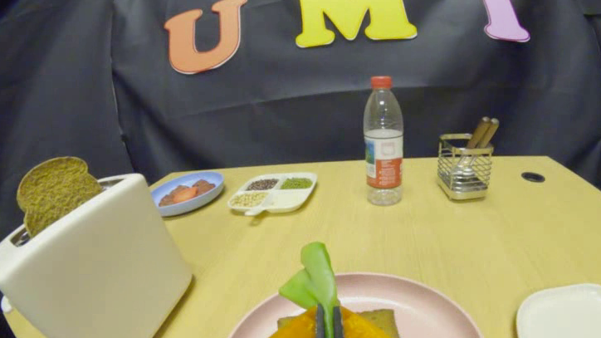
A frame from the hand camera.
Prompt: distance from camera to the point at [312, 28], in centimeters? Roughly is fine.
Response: Maybe 69 cm.

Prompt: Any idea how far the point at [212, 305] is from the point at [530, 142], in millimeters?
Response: Somewhere around 953 mm.

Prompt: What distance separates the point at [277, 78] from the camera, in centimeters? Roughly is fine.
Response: I'd estimate 76 cm.

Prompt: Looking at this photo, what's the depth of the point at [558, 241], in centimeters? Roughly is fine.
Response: About 23 cm.

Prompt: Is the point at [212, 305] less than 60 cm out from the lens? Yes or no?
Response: Yes.

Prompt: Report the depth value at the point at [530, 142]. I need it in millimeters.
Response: 614 mm.

